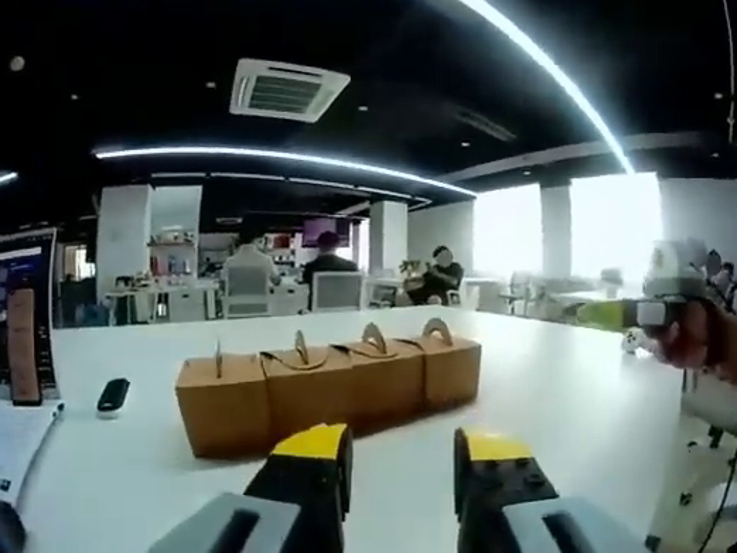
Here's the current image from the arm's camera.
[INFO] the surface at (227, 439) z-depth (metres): 0.251
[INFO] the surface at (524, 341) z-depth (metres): 0.705
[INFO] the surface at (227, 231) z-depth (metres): 5.301
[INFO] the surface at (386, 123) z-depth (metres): 3.230
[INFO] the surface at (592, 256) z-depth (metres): 3.558
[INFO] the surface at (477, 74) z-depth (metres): 2.151
